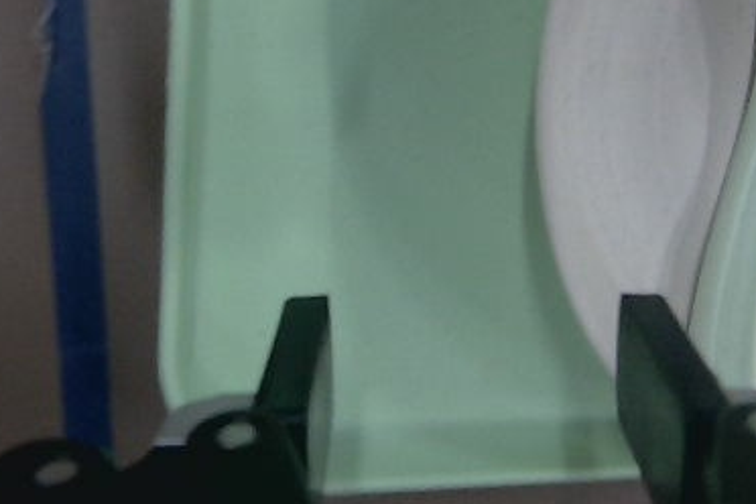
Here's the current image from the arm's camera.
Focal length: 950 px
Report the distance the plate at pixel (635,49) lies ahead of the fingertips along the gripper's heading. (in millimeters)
51 millimeters
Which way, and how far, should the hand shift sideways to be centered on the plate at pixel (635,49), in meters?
0.035 meters to the right
